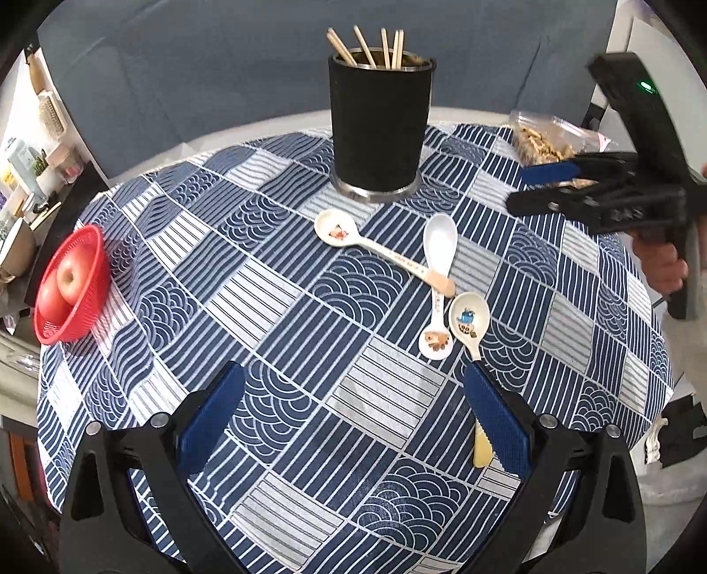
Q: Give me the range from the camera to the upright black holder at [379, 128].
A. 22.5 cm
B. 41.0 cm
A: A
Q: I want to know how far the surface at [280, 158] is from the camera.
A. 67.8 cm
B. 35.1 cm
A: B
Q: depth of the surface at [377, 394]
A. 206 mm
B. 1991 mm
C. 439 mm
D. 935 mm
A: A
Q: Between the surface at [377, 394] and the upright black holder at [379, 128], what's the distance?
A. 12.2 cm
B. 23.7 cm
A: B
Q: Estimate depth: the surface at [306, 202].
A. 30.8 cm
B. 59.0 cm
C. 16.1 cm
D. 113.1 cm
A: A
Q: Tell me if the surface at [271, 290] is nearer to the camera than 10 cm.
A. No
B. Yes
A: A
